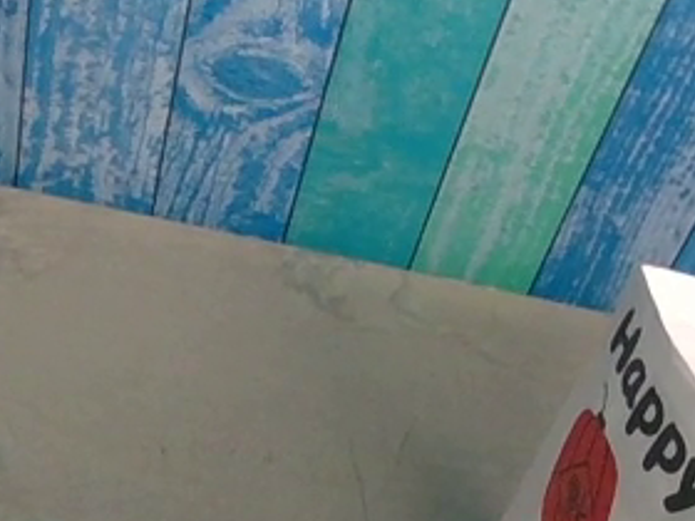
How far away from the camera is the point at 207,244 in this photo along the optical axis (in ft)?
2.183

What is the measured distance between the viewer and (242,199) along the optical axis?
0.686 metres

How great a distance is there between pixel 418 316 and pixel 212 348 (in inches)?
5.91

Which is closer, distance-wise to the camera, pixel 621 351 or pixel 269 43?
pixel 621 351

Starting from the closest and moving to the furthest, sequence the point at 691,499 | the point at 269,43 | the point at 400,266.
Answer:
the point at 691,499
the point at 269,43
the point at 400,266

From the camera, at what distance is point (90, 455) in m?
0.509

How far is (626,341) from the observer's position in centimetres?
29.2

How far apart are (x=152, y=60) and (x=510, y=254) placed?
11.35 inches

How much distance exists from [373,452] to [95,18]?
0.316 metres

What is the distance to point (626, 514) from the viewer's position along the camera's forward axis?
0.925ft

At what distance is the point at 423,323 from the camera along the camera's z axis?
0.658m

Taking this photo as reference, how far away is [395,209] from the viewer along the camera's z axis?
0.691 meters

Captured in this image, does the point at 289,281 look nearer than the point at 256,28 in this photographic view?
No

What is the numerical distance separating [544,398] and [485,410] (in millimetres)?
48

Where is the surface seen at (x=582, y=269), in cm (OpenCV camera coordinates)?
(17.6, 0.7, 72.2)

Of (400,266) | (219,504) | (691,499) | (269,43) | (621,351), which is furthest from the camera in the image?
(400,266)

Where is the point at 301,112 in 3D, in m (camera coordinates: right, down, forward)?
(-0.030, -0.098, 0.647)

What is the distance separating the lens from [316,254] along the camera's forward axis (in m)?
0.687

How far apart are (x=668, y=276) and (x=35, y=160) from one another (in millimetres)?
489

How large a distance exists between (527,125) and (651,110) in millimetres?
83

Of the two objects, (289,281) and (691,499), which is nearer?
(691,499)

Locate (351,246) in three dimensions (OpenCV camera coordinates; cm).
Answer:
(0.3, -1.0, 71.0)

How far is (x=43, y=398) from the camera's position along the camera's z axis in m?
0.528
